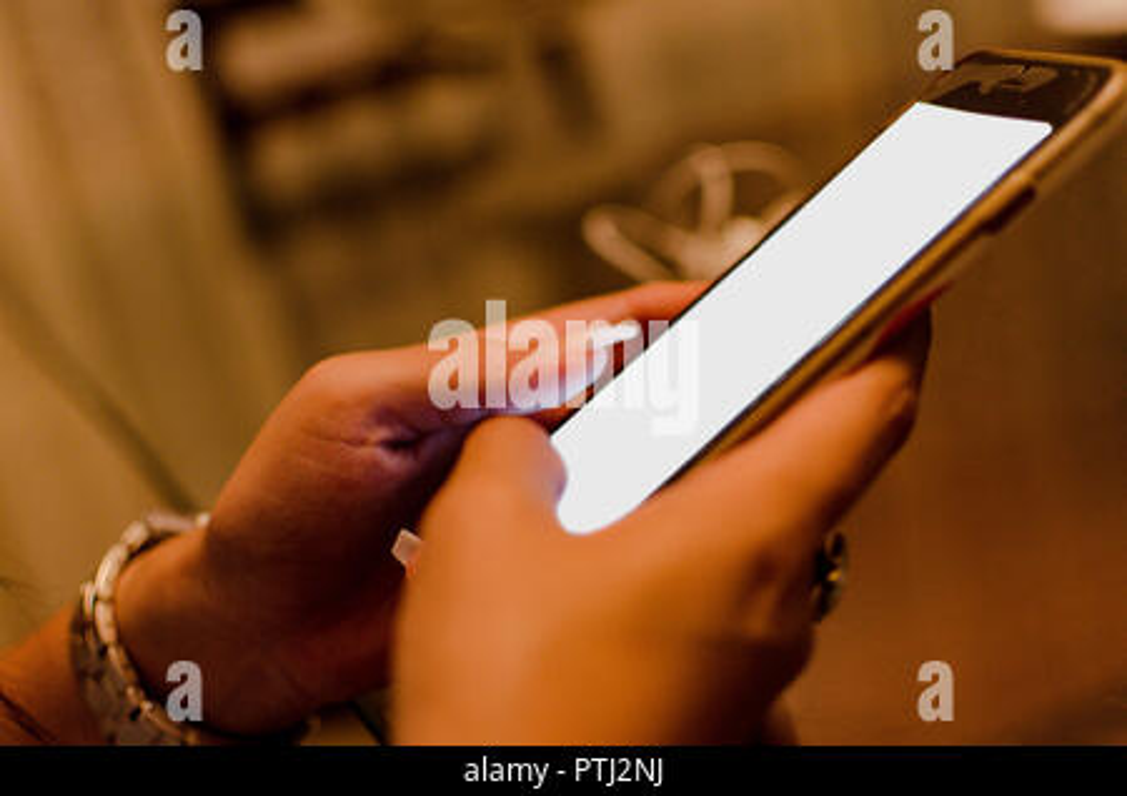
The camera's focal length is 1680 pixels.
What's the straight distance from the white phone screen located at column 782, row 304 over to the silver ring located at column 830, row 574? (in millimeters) Around 62 mm
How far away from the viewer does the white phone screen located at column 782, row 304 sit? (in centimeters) Around 32.9 cm
